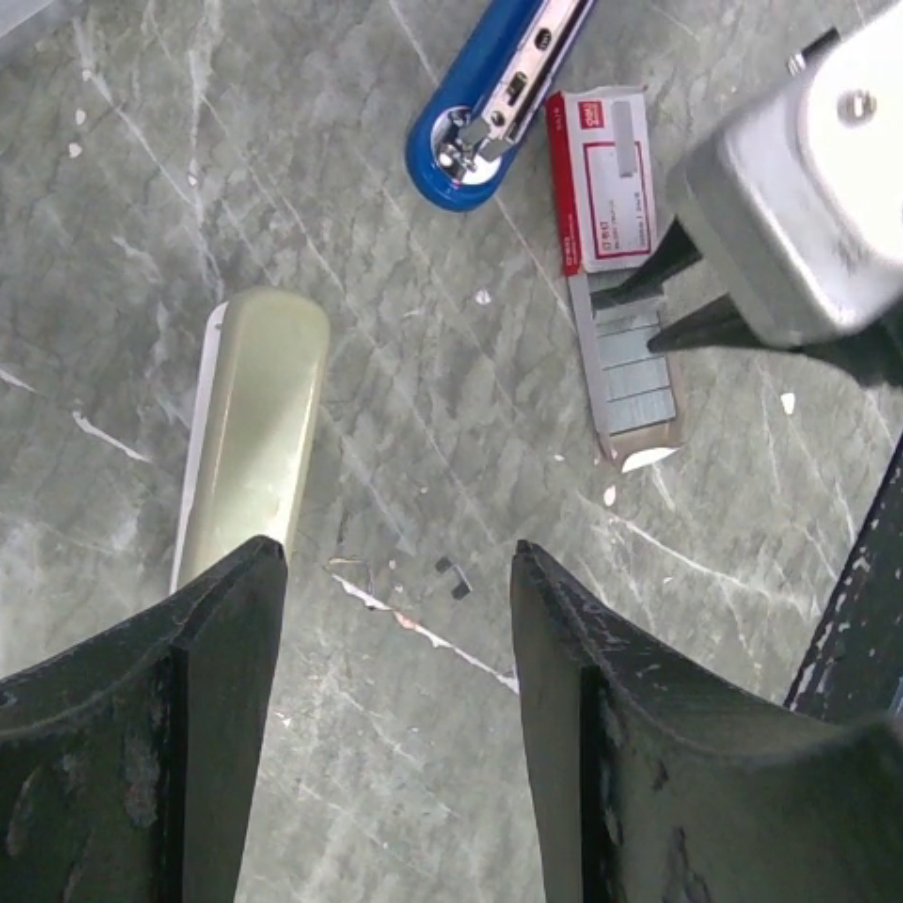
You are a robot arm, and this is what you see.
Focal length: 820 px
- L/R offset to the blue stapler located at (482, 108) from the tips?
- right by 0.9 inches
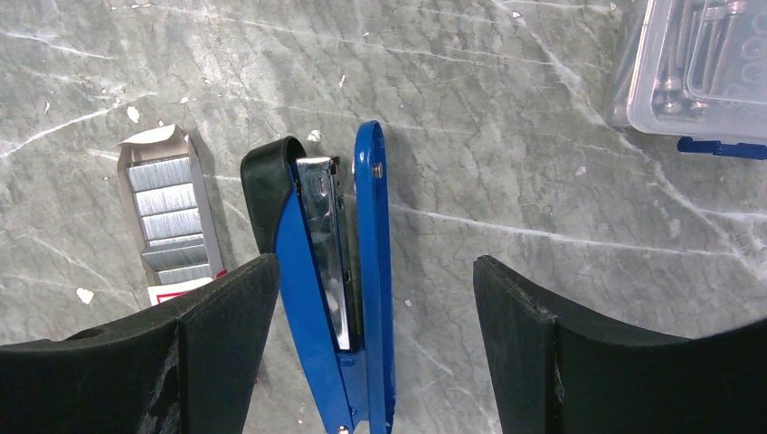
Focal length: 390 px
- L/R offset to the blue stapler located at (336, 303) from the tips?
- left by 0.8 inches
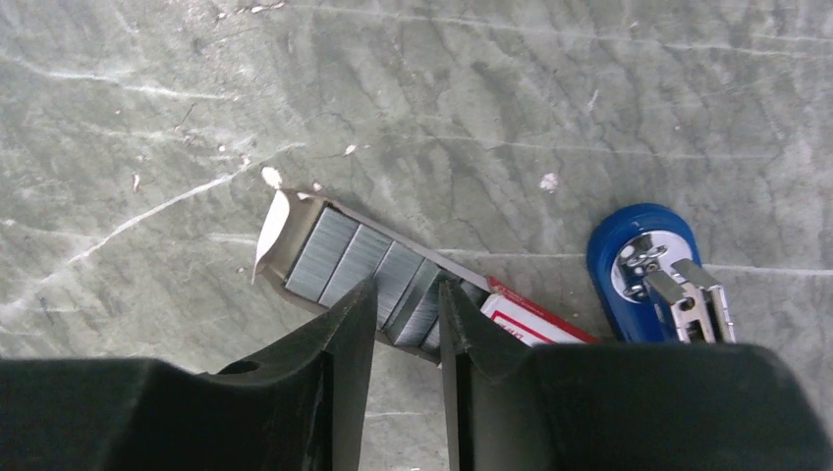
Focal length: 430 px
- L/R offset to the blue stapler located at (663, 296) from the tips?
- right by 3.2 inches
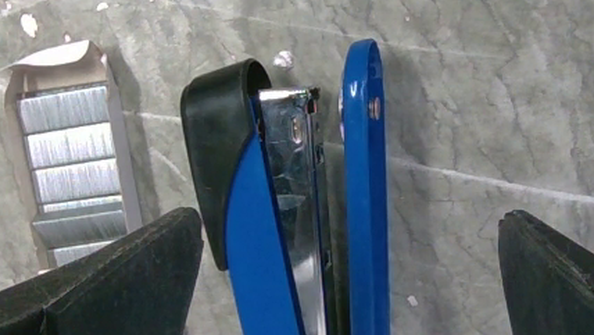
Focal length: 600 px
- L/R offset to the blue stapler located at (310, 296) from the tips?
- left by 0.6 inches
